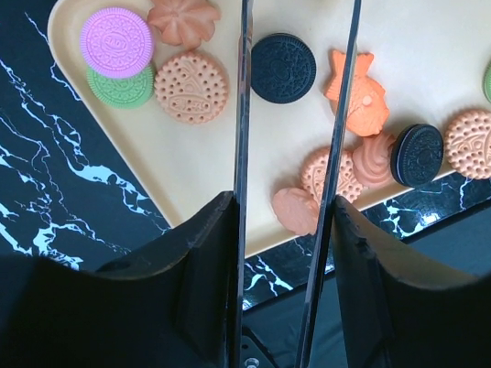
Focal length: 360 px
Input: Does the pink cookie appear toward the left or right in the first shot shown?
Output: left
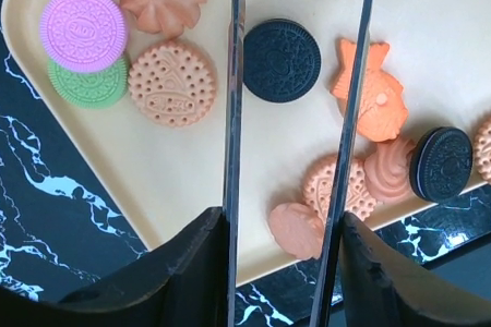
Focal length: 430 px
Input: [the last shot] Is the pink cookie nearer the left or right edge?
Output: left
